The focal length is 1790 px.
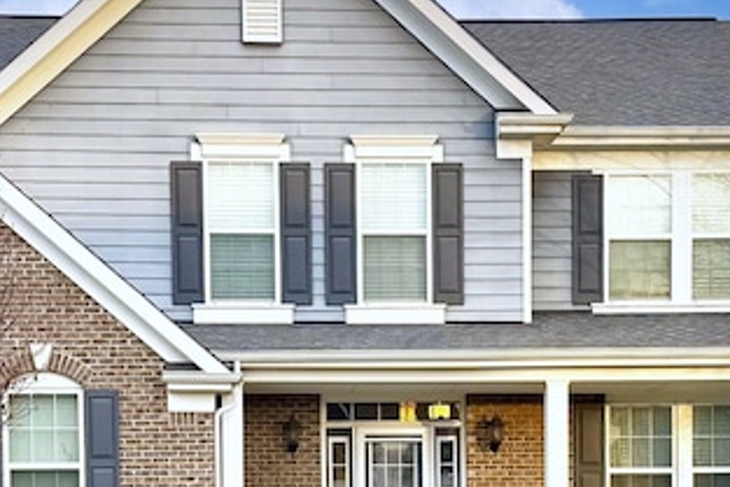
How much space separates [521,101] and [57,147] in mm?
5446

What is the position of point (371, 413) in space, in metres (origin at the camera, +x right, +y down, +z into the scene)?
(0.09, 2.11, 22.16)

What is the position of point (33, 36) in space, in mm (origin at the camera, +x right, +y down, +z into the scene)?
(-4502, -2826, 24192)

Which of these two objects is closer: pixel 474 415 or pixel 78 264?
pixel 78 264

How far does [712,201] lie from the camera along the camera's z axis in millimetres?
22278

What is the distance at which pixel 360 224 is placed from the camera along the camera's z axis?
21201 mm

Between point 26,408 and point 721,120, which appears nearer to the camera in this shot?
point 26,408

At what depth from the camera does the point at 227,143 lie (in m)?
21.0

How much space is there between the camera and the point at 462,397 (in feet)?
72.4

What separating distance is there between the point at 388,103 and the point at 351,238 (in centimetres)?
167

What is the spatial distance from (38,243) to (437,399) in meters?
5.93

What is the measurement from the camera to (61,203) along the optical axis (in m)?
20.7

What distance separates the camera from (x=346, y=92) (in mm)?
21275

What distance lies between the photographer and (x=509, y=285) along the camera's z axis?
2143cm

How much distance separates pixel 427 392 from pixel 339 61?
4.13 m

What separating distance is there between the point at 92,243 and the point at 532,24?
26.8ft

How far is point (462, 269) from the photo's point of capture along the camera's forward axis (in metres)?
21.3

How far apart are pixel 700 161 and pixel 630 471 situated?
12.8ft

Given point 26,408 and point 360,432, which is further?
point 360,432

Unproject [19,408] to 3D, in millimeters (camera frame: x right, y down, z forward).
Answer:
(-3647, 1750, 18718)

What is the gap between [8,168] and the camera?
20645 mm
